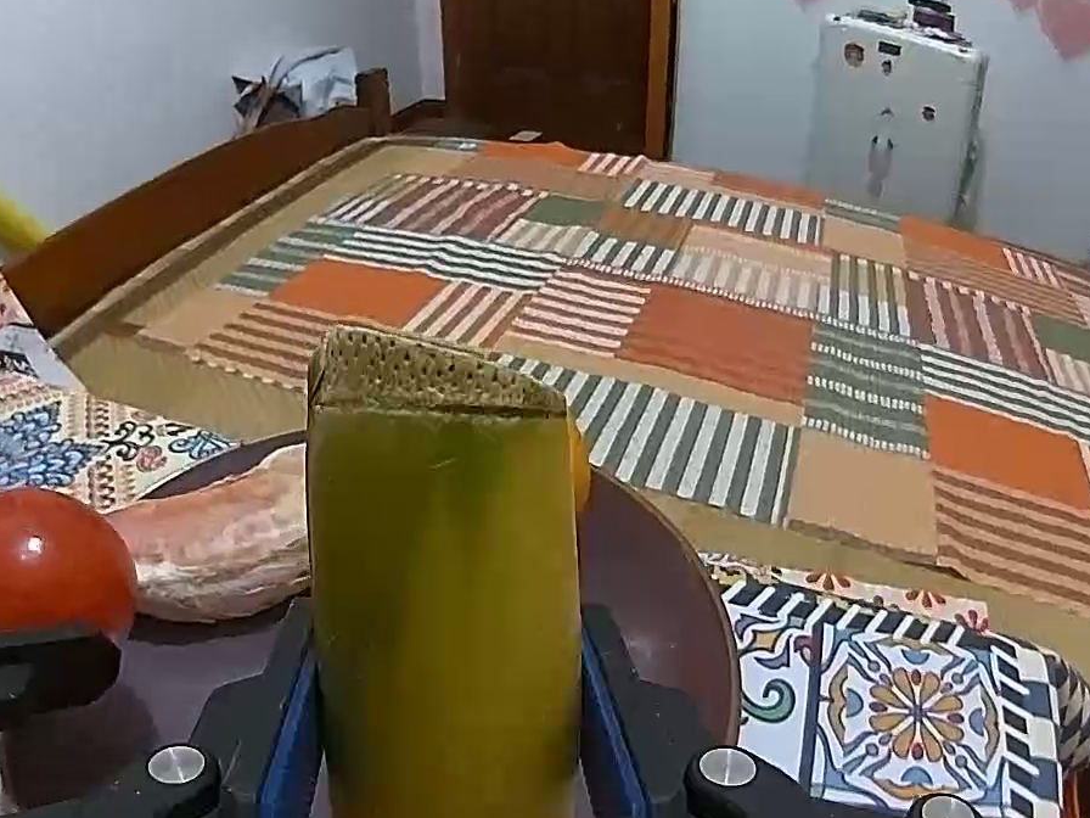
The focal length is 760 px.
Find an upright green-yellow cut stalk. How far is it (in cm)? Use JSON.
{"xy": [449, 706], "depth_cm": 8.6}
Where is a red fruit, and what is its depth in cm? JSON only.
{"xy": [33, 569], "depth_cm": 13.5}
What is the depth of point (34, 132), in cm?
125.5
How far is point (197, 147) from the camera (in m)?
1.715
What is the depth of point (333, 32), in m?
2.089
